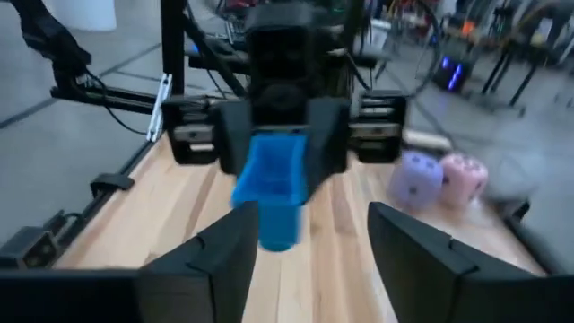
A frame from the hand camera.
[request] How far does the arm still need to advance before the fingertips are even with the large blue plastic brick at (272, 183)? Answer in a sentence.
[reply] The forward offset of the large blue plastic brick at (272, 183) from the gripper's fingertips along the approach axis is 5 centimeters.
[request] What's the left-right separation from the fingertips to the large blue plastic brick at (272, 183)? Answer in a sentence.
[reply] The horizontal offset in the image from the tool tip to the large blue plastic brick at (272, 183) is 2 centimeters left.
